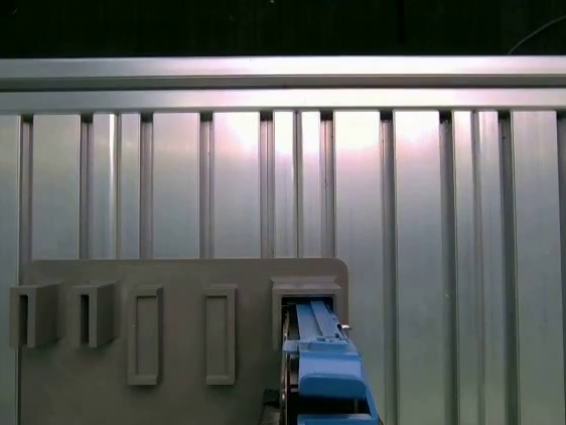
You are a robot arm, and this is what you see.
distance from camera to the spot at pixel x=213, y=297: 9.5 inches.
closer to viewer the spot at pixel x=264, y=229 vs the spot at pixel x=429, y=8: The spot at pixel x=264, y=229.
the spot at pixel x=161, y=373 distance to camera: 9.7 inches.
